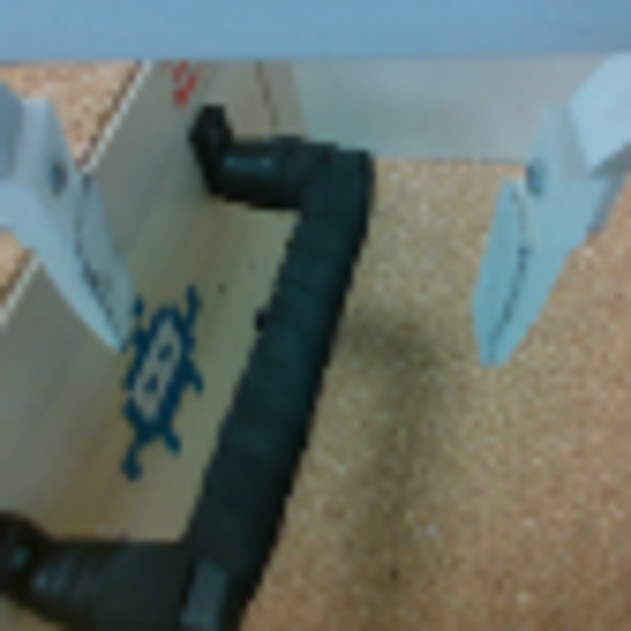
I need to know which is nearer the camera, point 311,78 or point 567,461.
Pretty sure it's point 567,461.

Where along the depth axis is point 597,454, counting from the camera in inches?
Point 597,454 sits about 15.8 inches away.

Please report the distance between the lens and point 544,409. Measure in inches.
It's about 16.6 inches away.

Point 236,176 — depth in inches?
13.9 inches, roughly.

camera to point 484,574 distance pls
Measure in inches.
Depth: 14.8 inches.

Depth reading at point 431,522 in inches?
I'd estimate 15.6 inches.

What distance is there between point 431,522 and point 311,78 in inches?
roughly 11.6 inches

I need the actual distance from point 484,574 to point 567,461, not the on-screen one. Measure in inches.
It's about 2.9 inches.

